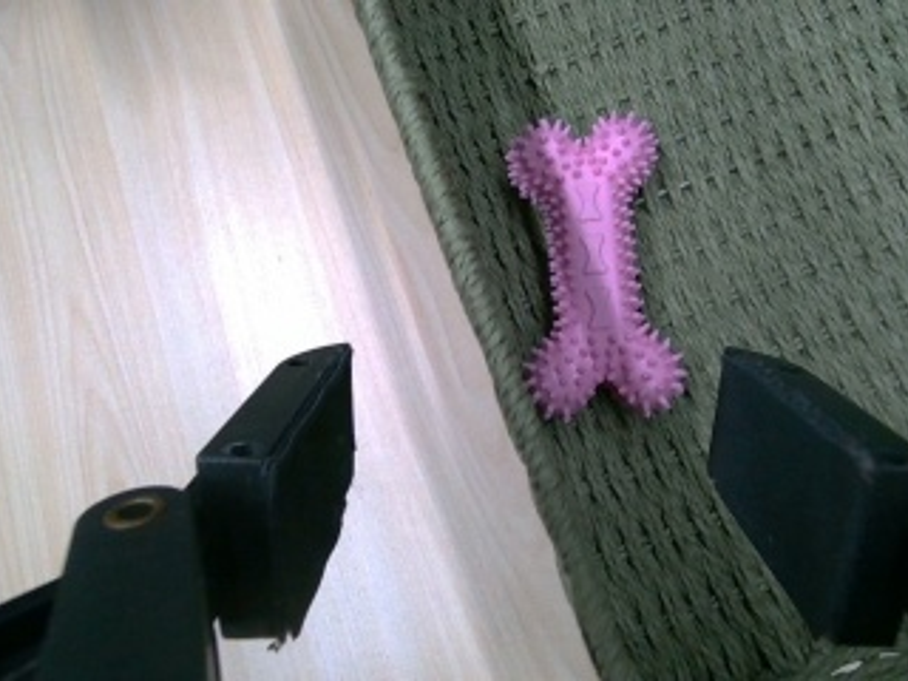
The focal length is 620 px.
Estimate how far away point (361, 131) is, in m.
0.284
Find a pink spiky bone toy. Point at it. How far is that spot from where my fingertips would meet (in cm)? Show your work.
Where the fingertips would meet: at (521, 376), depth ≈ 11.2 cm
Pink spiky bone toy: at (597, 270), depth ≈ 22.7 cm
Forward = object depth − fingertip depth = 22.7 − 11.2 = 11.5 cm
Right of the fingertips ≈ 3.7 cm
Down from the fingertips ≈ -3.2 cm
Total distance = √(forward² + right² + down²) = √(11.5² + 3.7² + (-3.2)²) = 12.5 cm
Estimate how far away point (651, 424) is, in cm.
24.3
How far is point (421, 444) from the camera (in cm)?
25.6
